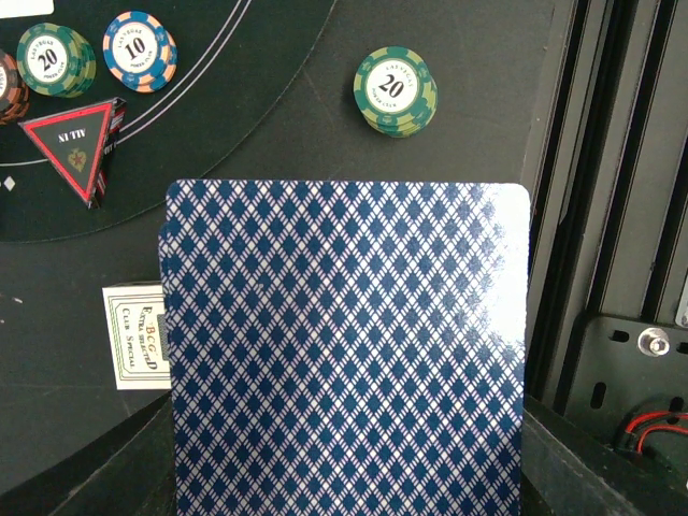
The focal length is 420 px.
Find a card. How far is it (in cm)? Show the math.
Pixel: (134, 306)
Edge pixels: (132, 285), (141, 389)
Size in the image = √((141 - 132)² + (389 - 285)²) = 104 px
Real size ≈ 6.5 cm
Distance = focal length · real size / size in the image = 420 · 6.5 / 104 = 26.2 cm
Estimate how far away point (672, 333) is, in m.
0.231
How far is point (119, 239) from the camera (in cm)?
26.9
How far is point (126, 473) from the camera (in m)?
0.063
